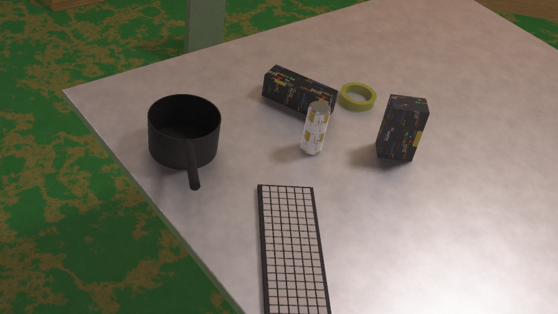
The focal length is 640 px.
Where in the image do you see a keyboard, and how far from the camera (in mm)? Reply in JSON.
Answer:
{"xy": [291, 252], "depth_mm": 1324}

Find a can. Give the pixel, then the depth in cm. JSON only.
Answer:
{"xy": [315, 127], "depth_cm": 152.3}

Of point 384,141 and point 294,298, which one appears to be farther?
point 384,141

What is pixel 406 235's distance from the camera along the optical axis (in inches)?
56.17

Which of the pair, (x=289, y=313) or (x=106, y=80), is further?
(x=106, y=80)

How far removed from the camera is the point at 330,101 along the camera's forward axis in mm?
1658

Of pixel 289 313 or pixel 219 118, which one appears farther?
pixel 219 118

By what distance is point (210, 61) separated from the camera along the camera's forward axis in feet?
6.00

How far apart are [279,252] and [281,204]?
140mm

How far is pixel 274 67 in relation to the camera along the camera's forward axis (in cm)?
172.4

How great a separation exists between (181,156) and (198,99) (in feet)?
0.55

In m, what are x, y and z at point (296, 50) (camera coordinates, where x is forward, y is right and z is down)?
(1.935, 0.052, -0.324)

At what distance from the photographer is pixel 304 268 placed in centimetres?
129.6

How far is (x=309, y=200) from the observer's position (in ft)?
4.73

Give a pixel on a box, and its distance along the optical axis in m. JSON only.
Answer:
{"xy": [296, 90], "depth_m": 1.671}

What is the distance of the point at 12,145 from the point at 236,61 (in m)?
1.19

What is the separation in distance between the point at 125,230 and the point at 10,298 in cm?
44.2

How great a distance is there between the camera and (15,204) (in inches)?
91.28

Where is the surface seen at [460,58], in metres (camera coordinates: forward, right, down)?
(2.033, 0.578, -0.314)

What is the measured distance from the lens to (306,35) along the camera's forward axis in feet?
6.58
